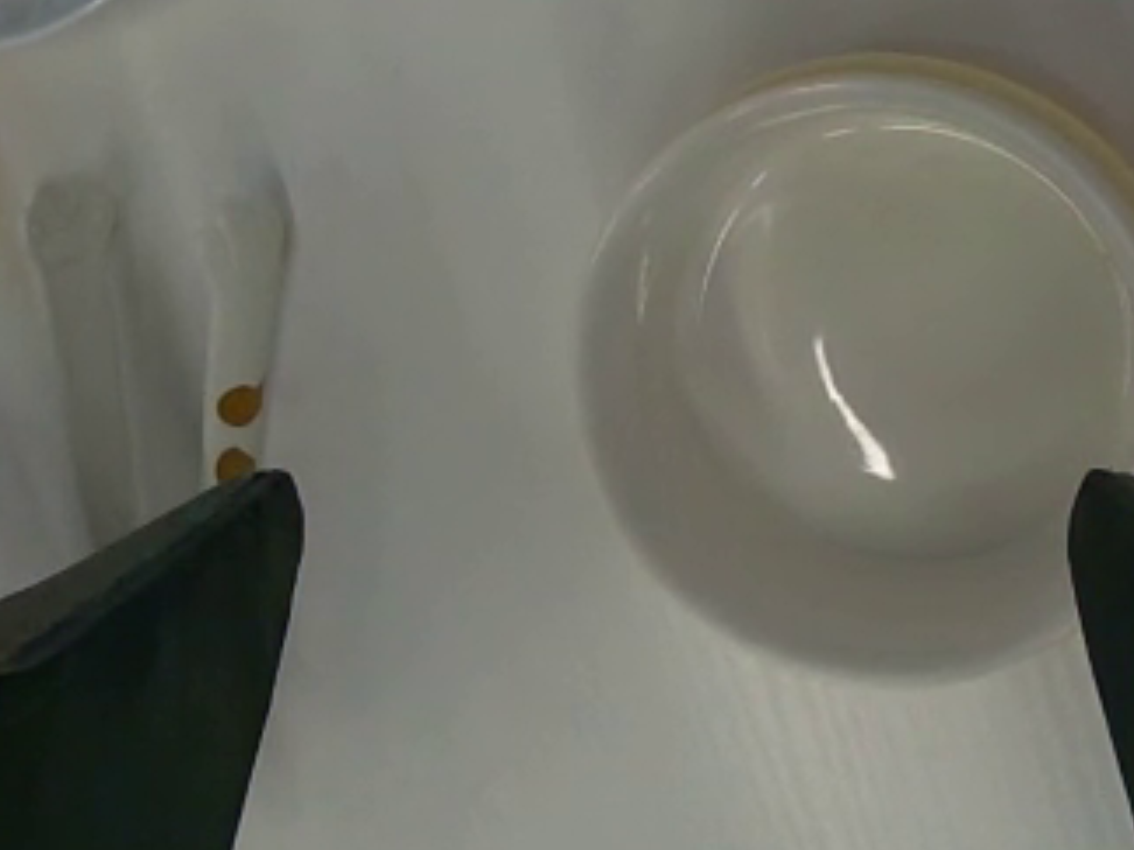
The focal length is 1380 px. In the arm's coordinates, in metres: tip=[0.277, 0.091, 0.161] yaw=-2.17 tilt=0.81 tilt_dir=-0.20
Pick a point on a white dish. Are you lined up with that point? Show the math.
White dish: pixel (887, 302)
Where the gripper would land if lowered straight down: (952, 329)
Gap right in the picture ≈ -0.014 m
Gap up in the picture ≈ 0.005 m
Picture right, in the arm's axes = (cos(yaw), sin(yaw)) = (cos(-2.17), sin(-2.17)) = (-0.564, -0.826)
Picture up, in the arm's axes = (-sin(yaw), cos(yaw)) = (0.826, -0.564)
Move = gap right * picture right + gap up * picture up = -0.014 * (-0.564, -0.826) + 0.005 * (0.826, -0.564) = (0.012, 0.009) m
New position = tip + move = (0.277, 0.091) + (0.012, 0.009) = (0.289, 0.100) m
Distance to move = sqrt(0.012^2 + 0.009^2) = 0.015 m
Lined up (within 0.02 m)? 0.015 < 0.02, so yes
